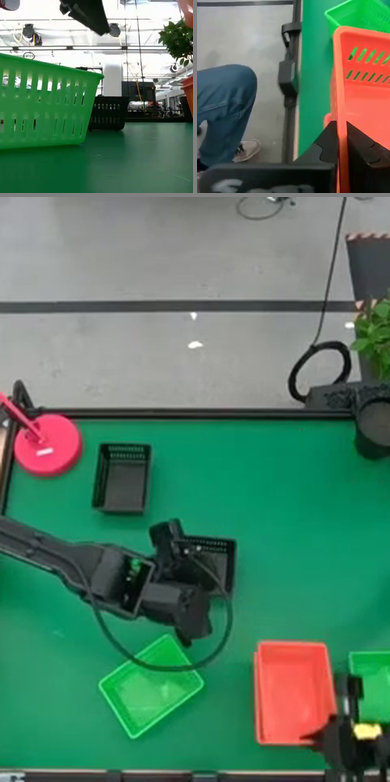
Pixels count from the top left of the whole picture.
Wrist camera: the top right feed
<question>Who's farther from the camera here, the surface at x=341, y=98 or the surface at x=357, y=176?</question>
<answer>the surface at x=341, y=98</answer>
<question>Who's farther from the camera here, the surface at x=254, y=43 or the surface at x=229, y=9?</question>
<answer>the surface at x=229, y=9</answer>
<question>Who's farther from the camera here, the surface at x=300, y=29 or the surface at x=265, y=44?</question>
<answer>the surface at x=265, y=44</answer>
